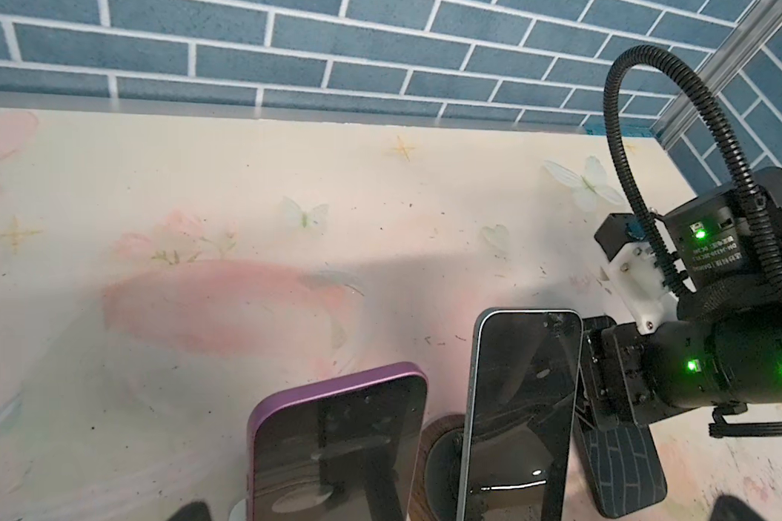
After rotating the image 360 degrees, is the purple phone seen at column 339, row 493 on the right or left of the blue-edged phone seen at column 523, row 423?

left

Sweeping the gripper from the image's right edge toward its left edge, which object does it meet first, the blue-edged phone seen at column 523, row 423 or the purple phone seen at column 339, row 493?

the blue-edged phone

